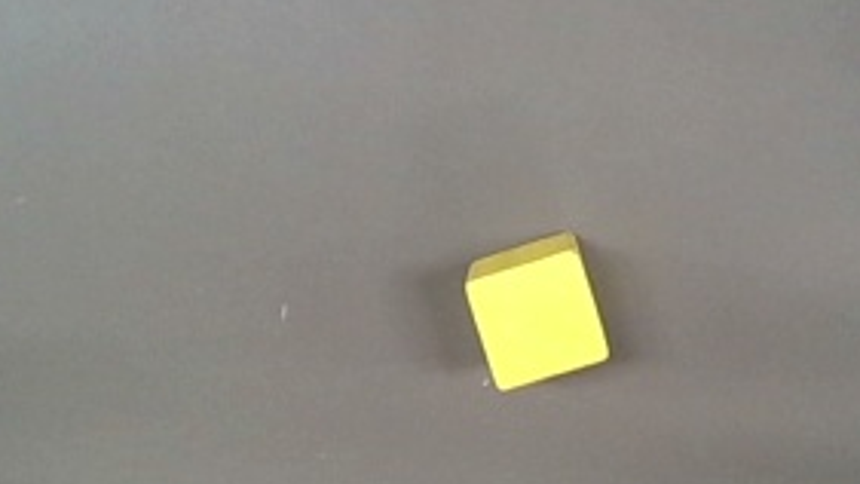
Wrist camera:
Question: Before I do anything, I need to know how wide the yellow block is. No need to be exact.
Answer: Approx. 0.05 m.

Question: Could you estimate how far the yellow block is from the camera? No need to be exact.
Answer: Approx. 0.49 m.

